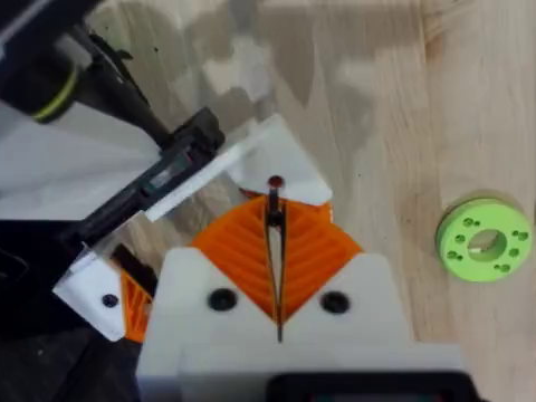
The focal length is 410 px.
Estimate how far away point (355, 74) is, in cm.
37.1
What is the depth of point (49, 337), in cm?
156.7
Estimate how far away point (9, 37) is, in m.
0.088
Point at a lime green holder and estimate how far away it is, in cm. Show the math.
Position in the image: (480, 266)
Endpoints: (437, 240), (532, 240)
Size in pixels = 532 − 437 = 95 px
Physical size ≈ 9.1 cm
Depth = focal length × physical size ÷ size in pixels = 410 × 9.1 ÷ 95 = 39.3 cm
